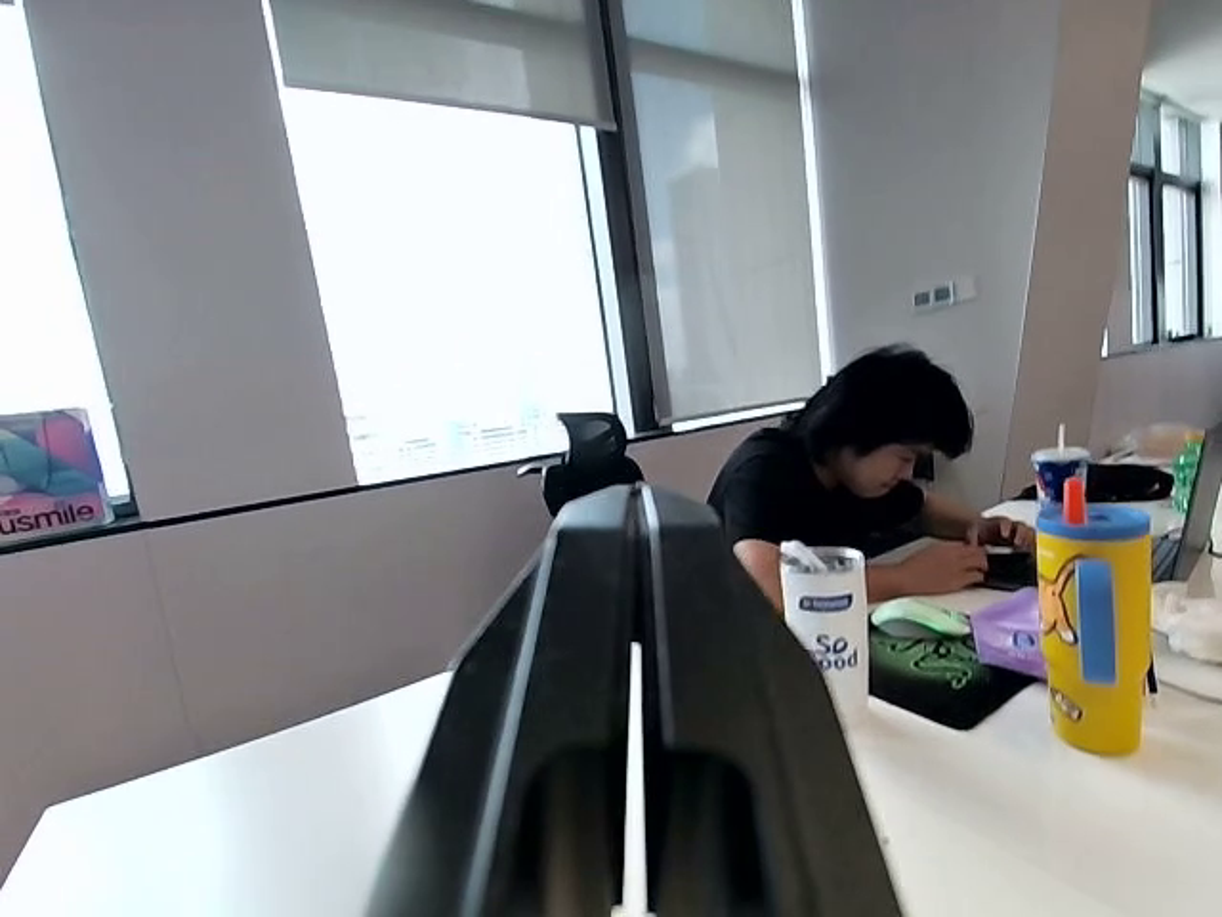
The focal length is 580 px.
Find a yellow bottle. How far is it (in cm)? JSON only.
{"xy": [1093, 553], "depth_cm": 48.4}
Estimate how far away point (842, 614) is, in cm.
57.7
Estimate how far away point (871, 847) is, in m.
0.052
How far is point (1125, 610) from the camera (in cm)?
47.6
